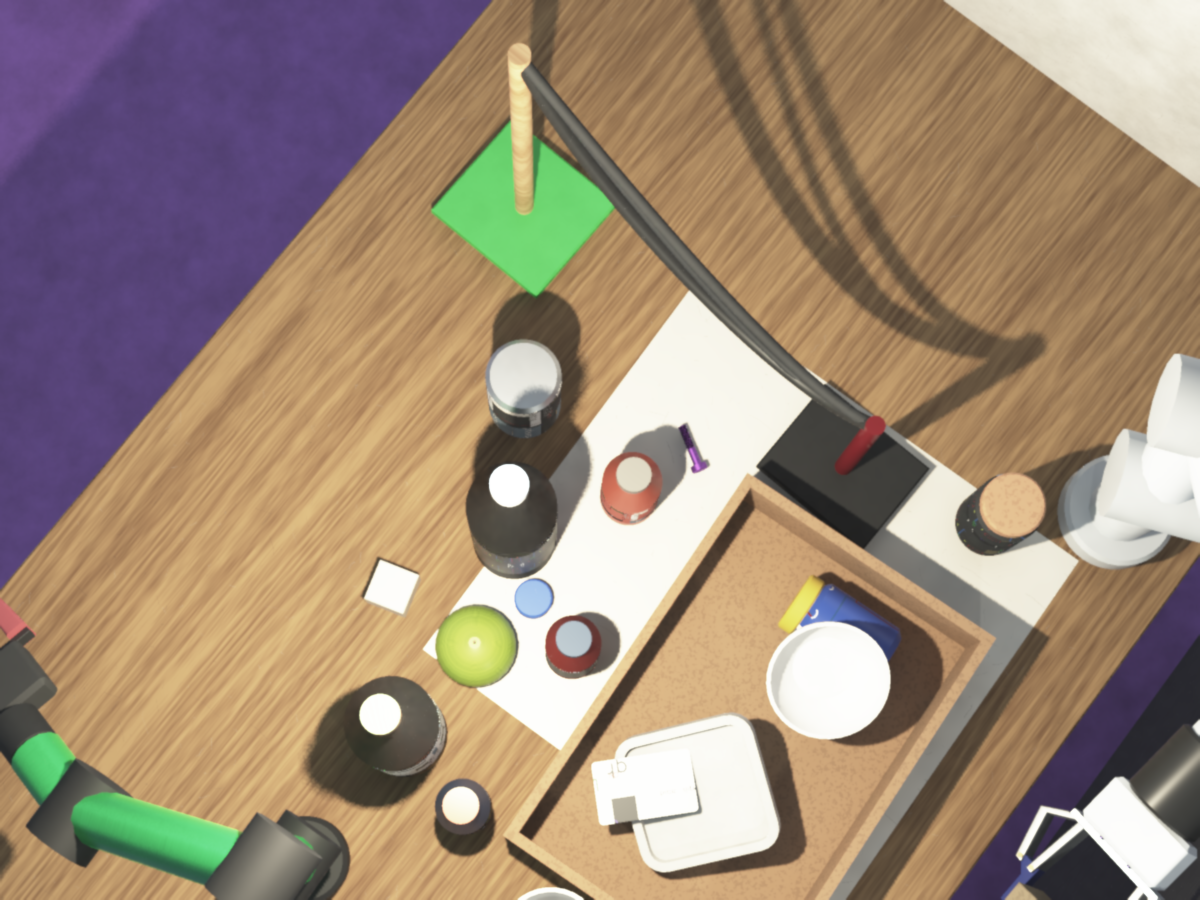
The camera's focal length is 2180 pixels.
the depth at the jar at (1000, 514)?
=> 1.87 m
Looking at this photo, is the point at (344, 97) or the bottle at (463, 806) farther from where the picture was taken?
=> the point at (344, 97)
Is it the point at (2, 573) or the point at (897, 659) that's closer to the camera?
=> the point at (897, 659)
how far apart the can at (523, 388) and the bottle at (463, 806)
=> 0.36 m
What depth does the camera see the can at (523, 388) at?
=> 1.88 m
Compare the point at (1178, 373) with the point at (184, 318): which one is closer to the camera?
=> the point at (1178, 373)
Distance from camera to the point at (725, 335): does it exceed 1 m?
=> yes
